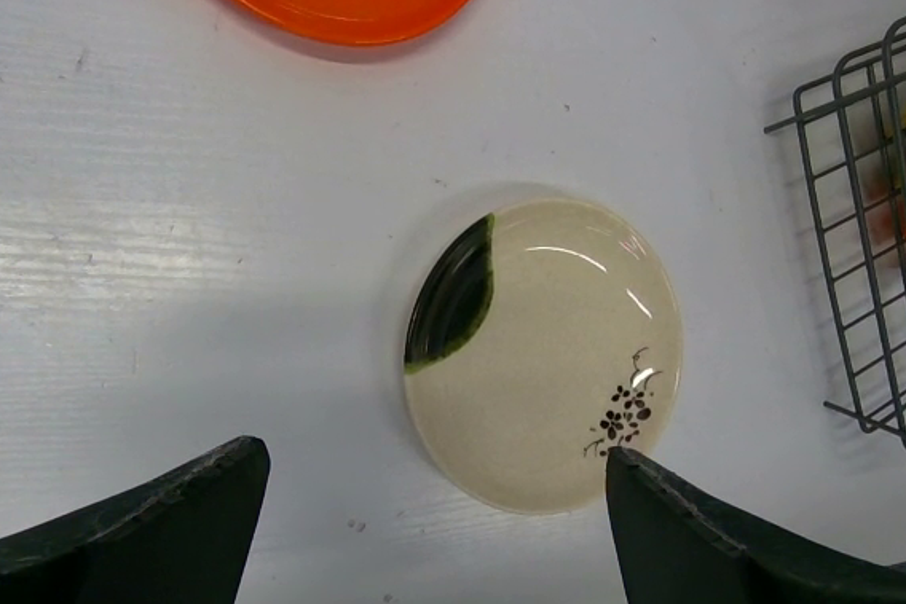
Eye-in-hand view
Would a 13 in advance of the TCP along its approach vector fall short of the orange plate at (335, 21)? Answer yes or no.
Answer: no
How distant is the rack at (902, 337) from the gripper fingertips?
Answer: about 16.0 in
